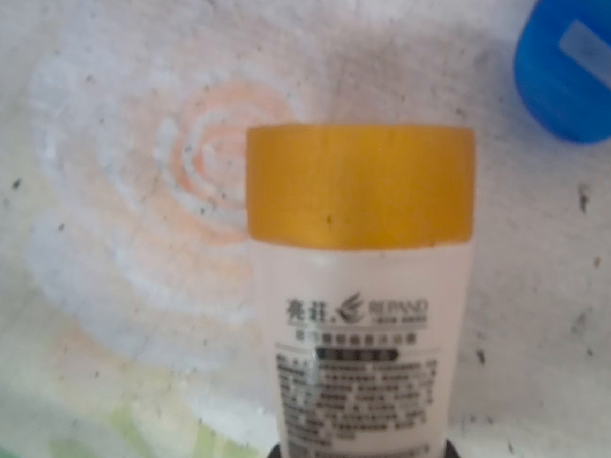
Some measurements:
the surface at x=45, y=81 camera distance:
4.0 in
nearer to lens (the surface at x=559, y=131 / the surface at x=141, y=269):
the surface at x=559, y=131
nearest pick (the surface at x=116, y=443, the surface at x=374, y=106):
the surface at x=374, y=106
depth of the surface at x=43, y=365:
4.7 in
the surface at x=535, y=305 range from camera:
3.6 in
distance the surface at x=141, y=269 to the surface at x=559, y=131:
4.4 in
